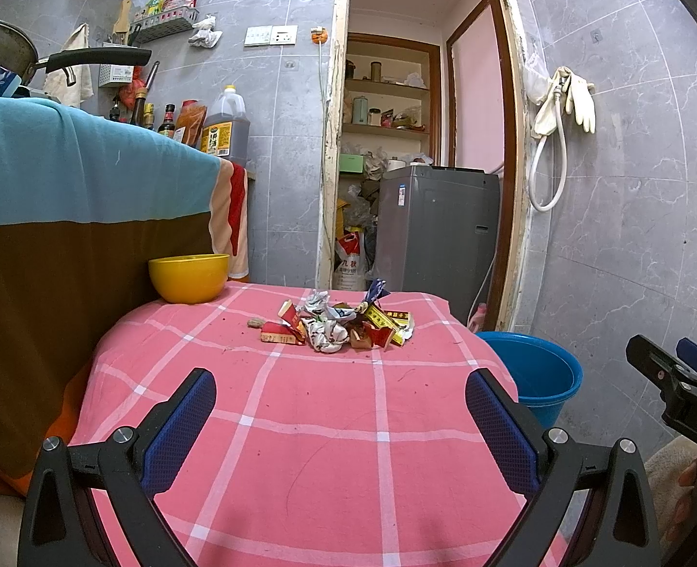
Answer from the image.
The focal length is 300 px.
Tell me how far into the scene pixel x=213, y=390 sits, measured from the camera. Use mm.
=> ~103 mm
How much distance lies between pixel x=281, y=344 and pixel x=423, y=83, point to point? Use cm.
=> ~235.6 cm
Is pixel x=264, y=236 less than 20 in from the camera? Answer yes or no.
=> no
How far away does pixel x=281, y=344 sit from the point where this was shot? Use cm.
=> ~32.4 cm
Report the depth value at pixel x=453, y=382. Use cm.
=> ~26.0 cm
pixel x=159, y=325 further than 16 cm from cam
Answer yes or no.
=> yes
